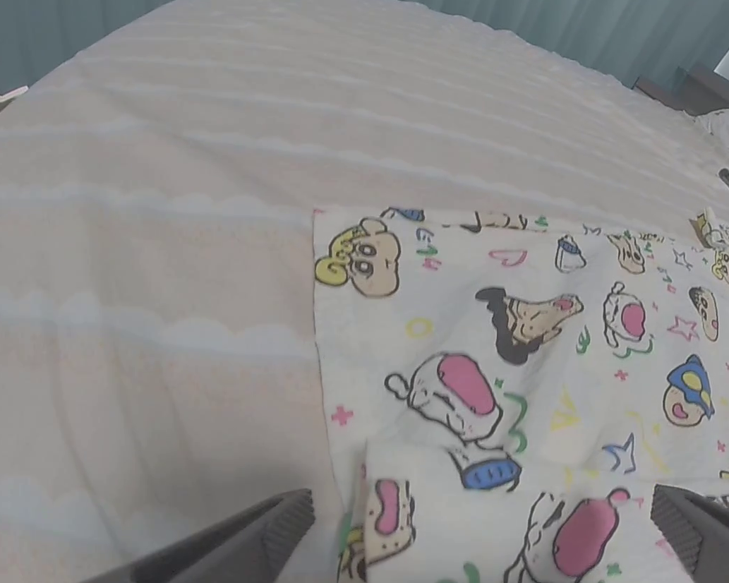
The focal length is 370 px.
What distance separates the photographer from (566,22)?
1.069 meters

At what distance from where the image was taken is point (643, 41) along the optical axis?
1072 millimetres

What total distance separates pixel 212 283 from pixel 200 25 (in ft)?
1.596

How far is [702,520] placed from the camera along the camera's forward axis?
4.5cm

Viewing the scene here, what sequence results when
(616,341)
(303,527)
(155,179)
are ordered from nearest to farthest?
(303,527) < (616,341) < (155,179)

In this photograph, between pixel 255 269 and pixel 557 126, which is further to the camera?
pixel 557 126

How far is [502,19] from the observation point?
1.091m

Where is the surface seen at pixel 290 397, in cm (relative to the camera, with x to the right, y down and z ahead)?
(-2.8, 3.8, 13.5)

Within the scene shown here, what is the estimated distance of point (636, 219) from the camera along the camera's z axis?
0.921 feet

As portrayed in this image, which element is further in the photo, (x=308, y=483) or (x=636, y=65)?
(x=636, y=65)

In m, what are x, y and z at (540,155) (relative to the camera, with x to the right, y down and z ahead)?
(0.167, -0.140, 0.324)

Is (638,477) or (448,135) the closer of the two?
(638,477)

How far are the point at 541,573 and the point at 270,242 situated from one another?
0.585 ft

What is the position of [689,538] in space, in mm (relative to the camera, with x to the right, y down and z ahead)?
(69, 57, 49)

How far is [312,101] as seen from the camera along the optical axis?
12.11 inches

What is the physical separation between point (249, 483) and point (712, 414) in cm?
24.3

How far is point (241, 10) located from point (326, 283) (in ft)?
1.963

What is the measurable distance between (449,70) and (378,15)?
1.068ft

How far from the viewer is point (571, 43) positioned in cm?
112.7

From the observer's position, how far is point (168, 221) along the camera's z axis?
18.9 centimetres

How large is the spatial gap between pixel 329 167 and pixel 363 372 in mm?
150

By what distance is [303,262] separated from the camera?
0.180 meters

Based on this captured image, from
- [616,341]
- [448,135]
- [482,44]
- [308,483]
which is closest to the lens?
[308,483]
